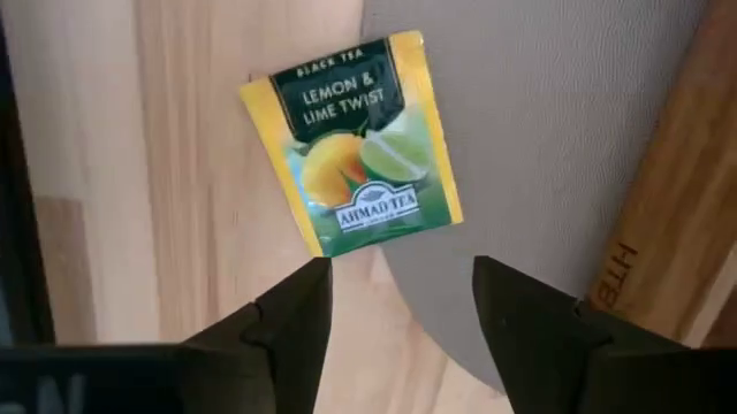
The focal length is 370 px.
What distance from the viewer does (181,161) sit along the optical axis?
0.447 ft

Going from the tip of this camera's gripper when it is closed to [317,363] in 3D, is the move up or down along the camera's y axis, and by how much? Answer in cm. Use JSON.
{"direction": "down", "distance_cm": 1.8}

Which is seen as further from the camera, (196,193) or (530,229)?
(530,229)

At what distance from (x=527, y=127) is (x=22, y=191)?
0.19m

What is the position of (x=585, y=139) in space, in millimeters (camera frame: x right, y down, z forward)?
(88, -29, 152)

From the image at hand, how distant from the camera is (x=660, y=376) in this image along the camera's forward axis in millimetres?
46

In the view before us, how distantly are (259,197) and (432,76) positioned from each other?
7.9 cm

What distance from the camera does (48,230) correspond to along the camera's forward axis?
13.9 cm

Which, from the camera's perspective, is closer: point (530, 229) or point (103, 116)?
point (103, 116)

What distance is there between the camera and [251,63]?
0.13 metres

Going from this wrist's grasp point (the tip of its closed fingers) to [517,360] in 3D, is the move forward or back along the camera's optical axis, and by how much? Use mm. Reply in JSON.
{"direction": "back", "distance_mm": 29}

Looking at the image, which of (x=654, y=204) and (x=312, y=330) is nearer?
(x=312, y=330)

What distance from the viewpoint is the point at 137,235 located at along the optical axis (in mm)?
144

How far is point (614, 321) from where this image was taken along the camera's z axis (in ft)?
0.22

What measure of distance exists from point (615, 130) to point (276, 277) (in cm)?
15.3

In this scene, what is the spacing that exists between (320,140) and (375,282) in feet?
0.22

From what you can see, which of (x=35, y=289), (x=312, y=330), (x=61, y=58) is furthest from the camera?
(x=35, y=289)

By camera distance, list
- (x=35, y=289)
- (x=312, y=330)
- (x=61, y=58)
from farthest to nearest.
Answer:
(x=35, y=289), (x=61, y=58), (x=312, y=330)

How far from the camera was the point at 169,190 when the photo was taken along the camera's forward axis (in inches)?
5.49

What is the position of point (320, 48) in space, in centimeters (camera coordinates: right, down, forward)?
(-1.8, -5.6, 12.8)

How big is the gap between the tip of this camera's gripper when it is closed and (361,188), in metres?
0.04

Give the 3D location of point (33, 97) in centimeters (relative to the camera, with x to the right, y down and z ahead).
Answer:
(-11.3, -3.8, 12.3)

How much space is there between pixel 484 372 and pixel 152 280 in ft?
0.53

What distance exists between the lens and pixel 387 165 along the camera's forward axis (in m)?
0.14

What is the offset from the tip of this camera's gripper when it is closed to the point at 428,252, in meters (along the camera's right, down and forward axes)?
(0.015, -0.001, 0.051)

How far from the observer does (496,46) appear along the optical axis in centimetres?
13.5

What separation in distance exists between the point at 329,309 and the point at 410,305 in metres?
0.08
